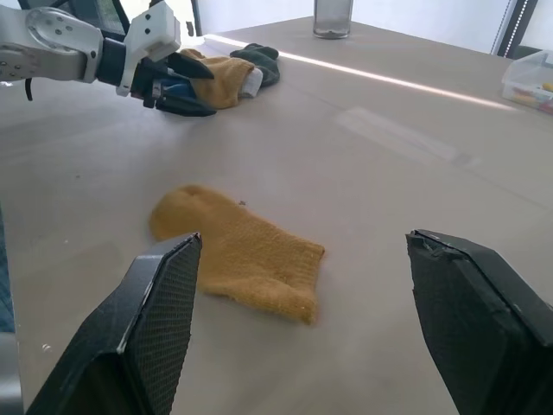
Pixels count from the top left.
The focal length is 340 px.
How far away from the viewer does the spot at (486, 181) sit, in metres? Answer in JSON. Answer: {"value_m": 0.319}
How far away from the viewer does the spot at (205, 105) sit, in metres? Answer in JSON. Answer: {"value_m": 0.454}
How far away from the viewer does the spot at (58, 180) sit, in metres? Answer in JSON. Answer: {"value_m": 0.338}
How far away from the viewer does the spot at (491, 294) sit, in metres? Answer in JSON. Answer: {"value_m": 0.064}
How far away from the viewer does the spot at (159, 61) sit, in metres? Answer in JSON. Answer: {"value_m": 0.405}
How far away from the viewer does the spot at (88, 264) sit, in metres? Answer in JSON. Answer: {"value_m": 0.252}
